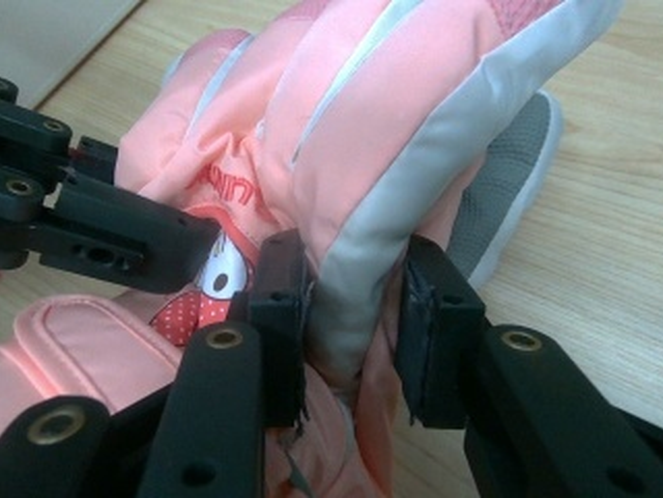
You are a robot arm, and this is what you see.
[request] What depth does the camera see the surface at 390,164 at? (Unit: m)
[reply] 0.079 metres
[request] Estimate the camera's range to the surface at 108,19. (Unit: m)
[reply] 0.245 metres
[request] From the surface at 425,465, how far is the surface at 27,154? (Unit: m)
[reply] 0.146 metres
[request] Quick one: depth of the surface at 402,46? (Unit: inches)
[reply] 3.0 inches
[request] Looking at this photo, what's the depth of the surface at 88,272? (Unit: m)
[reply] 0.093 metres
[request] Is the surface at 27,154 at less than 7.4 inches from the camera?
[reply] yes
